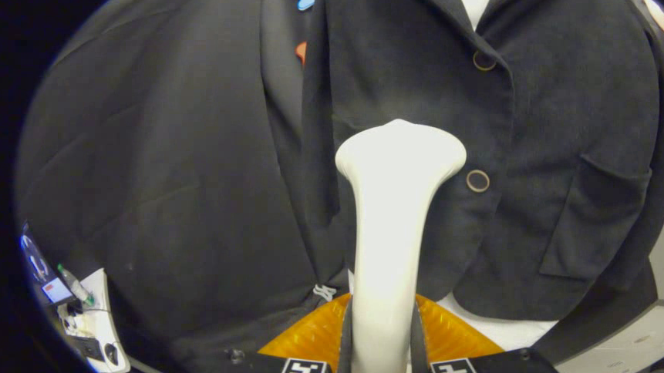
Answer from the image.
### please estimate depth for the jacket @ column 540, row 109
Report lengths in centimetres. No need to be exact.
14 centimetres

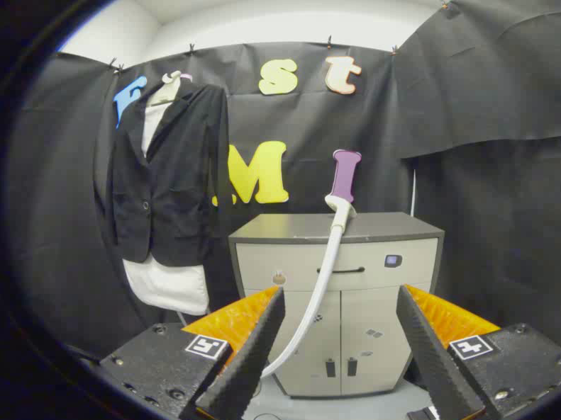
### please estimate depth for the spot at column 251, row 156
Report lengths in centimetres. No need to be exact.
104 centimetres

